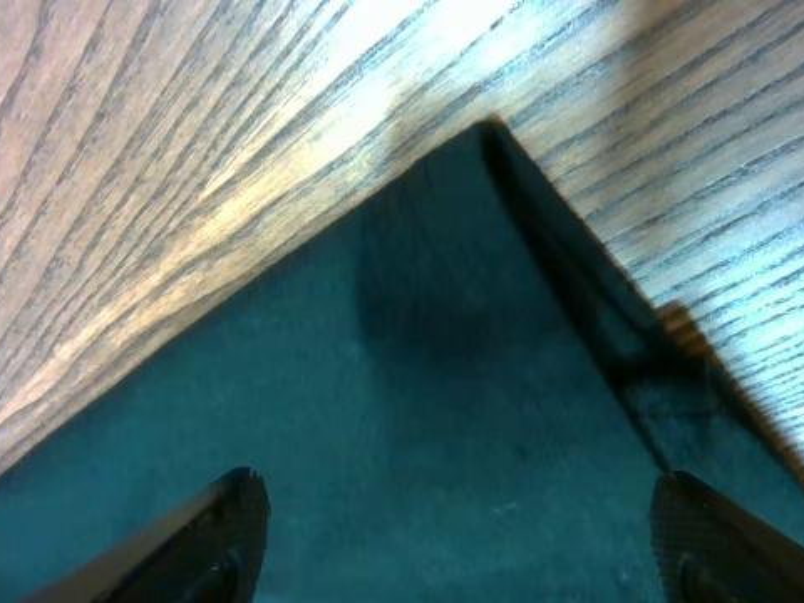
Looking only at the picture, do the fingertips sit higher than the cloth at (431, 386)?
No
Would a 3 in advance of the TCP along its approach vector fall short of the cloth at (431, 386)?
No
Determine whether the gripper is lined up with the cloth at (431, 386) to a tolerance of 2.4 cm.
Yes
